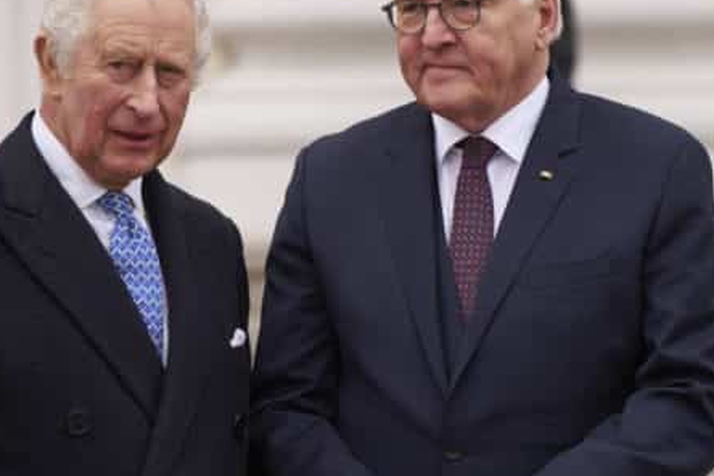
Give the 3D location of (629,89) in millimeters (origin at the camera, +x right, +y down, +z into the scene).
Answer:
(639, -349, 9964)

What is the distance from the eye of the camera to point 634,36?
1006cm

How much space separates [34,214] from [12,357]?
0.70 feet

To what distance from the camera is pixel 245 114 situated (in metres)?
9.72

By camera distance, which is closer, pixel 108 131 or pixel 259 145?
pixel 108 131

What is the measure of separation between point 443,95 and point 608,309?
0.33 m

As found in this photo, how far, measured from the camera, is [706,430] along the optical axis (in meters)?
5.02

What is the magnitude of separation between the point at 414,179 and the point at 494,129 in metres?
0.13

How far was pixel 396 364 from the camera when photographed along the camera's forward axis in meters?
5.10

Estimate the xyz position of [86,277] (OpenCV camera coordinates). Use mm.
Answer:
(-305, 44, 4770)

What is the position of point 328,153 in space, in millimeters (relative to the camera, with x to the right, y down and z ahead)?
(-36, -108, 5420)

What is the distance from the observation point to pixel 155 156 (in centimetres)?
478

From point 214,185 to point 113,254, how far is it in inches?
188

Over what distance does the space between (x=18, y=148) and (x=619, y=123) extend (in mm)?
830

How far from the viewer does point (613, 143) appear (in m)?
5.25

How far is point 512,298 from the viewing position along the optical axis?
16.6ft

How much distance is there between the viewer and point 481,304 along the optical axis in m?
5.05

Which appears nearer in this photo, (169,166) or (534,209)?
(534,209)

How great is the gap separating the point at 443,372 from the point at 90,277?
1.67ft

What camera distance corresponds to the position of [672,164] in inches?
202
